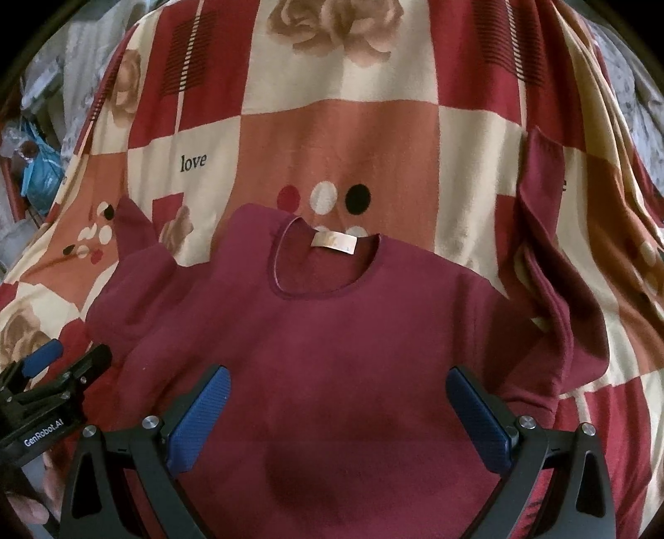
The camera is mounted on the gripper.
How far is it from the red-and-cream checked blanket at (x=332, y=137) over to the pale label at (x=334, y=243)? [cm] 12.0 cm
camera to the spot at (x=169, y=101) distance pls
[cm] 25.8 cm
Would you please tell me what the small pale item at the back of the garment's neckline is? A clothing label.
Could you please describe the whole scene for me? A maroon long-sleeved top is laid out on a patterned cloth with red, cream and orange blocks, decorated with roses and dots. Black gripper arms with blue pads reach in from the lower part of the picture. Some plastic bags and pale material can be seen near the upper edges.
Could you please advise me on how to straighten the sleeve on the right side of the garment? Grip the cuff and gently unfold it outward.
how far away is the spot at (x=424, y=326) from the camera in this shot
[cm] 18.8 cm
Distance of the pale label at (x=334, y=243) from camera < 60 cm? yes
